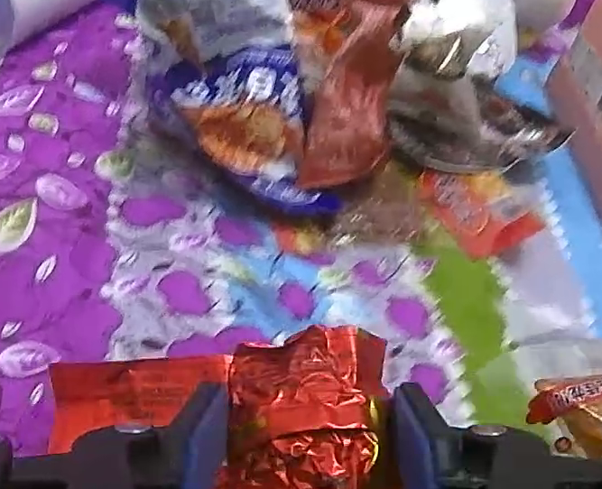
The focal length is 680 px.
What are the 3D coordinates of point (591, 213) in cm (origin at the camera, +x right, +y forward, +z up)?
(17.9, 39.0, 1.9)

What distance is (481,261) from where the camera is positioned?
0.325 m

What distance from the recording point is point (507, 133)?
1.338ft

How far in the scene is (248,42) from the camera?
1.122ft

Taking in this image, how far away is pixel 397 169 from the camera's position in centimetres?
37.4

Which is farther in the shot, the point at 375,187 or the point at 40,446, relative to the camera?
the point at 375,187

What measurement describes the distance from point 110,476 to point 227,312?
174 millimetres

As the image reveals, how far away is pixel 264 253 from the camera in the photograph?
29.6 centimetres

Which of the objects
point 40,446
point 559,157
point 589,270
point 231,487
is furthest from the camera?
point 559,157

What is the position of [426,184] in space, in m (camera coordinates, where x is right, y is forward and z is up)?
(0.069, 0.370, 0.033)

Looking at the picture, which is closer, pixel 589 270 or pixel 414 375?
pixel 414 375

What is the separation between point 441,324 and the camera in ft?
0.954

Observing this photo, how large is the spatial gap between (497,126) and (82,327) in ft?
0.946

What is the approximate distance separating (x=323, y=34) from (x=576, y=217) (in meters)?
0.184

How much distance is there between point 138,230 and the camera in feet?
0.924

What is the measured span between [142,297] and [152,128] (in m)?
0.116

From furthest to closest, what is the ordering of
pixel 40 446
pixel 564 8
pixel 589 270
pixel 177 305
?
pixel 564 8, pixel 589 270, pixel 177 305, pixel 40 446

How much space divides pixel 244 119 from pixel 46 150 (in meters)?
0.097

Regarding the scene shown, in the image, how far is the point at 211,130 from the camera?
32.3 cm

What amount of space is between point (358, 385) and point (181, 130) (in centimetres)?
20.8

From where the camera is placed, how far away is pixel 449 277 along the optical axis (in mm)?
314

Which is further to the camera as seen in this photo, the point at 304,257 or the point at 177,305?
the point at 304,257

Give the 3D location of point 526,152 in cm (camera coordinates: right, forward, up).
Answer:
(13.6, 38.8, 5.6)
